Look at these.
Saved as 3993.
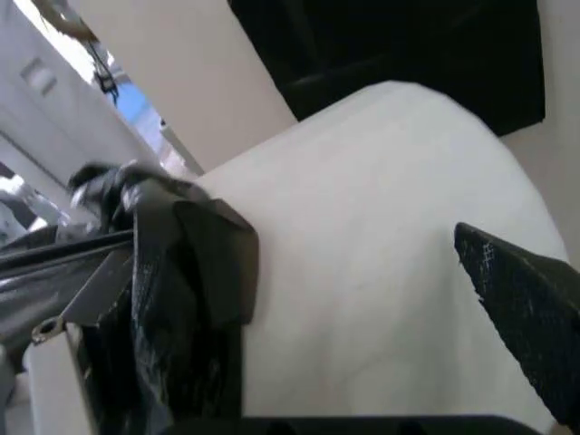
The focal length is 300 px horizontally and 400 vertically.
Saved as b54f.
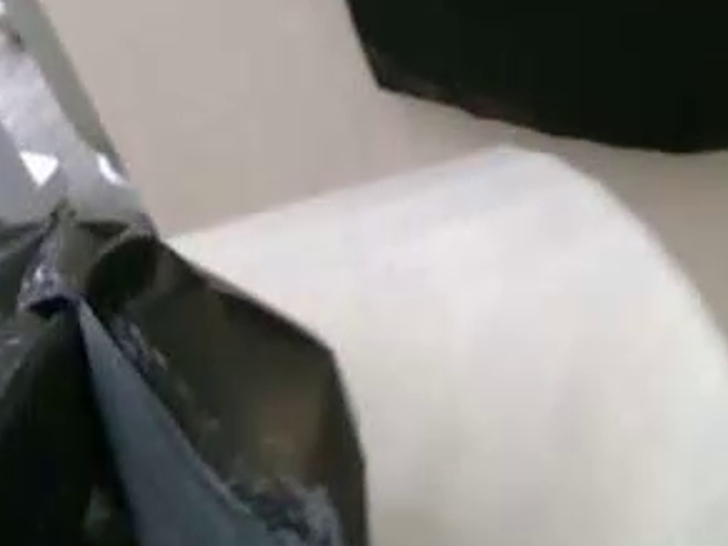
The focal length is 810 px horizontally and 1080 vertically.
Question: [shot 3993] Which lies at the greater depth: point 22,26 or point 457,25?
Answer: point 22,26

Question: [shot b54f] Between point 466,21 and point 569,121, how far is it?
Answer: 7.2 centimeters

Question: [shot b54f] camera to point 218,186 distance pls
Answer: 78.2 centimeters

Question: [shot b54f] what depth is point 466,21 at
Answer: 45.7 centimeters

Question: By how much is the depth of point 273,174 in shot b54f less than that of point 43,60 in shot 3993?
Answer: 32.9 centimeters

